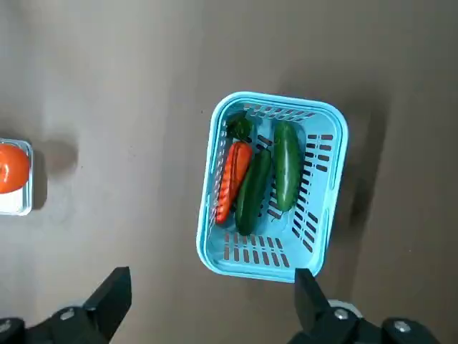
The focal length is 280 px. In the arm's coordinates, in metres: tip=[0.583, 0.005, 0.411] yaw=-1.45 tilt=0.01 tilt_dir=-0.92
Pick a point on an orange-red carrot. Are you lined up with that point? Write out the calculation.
Orange-red carrot: pixel (231, 178)
Going straight down, the gripper lands at: (224, 180)
Gap right in the picture ≈ 0.012 m
Gap up in the picture ≈ 0.003 m
Picture right, in the arm's axes = (cos(yaw), sin(yaw)) = (cos(-1.45), sin(-1.45)) = (0.121, -0.993)
Picture up, in the arm's axes = (-sin(yaw), cos(yaw)) = (0.993, 0.121)
Move = gap right × picture right + gap up × picture up = 0.012 × (0.121, -0.993) + 0.003 × (0.993, 0.121) = (0.004, -0.012) m
Target = tip + move = (0.583, 0.005) + (0.004, -0.012) = (0.587, -0.007) m
Distance to move = √(0.004² + (-0.012)²) = 0.013 m
Lined up (within 0.02 m)? 0.013 < 0.02, so yes
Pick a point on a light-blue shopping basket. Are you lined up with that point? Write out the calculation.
Light-blue shopping basket: pixel (257, 254)
Going straight down, the gripper lands at: (224, 180)
Gap right in the picture ≈ 0.057 m
Gap up in the picture ≈ -0.124 m
Picture right, in the arm's axes = (cos(yaw), sin(yaw)) = (cos(-1.45), sin(-1.45)) = (0.121, -0.993)
Picture up, in the arm's axes = (-sin(yaw), cos(yaw)) = (0.993, 0.121)
Move = gap right × picture right + gap up × picture up = 0.057 × (0.121, -0.993) + (-0.124) × (0.993, 0.121) = (-0.116, -0.072) m
Target = tip + move = (0.583, 0.005) + (-0.116, -0.072) = (0.467, -0.067) m
Distance to move = √((-0.116)² + (-0.072)²) = 0.137 m
Lined up (within 0.02 m)? 0.137 ≥ 0.02, so no
